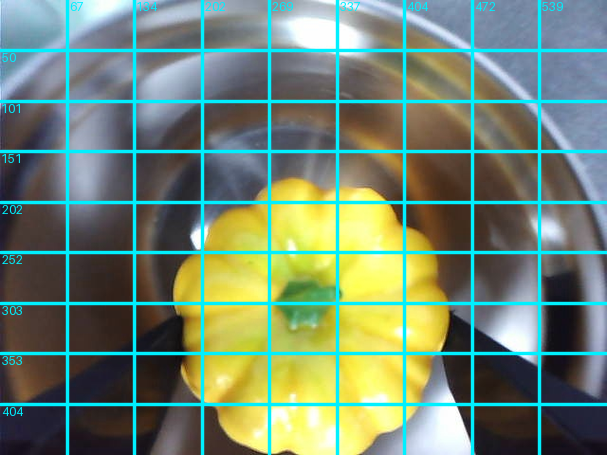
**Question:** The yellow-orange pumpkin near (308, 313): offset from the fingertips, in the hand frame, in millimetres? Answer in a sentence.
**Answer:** I can touch the yellow-orange pumpkin near (308, 313) with my fingertips by moving 2 millimeters to the left, 19 millimeters up and 21 millimeters back.

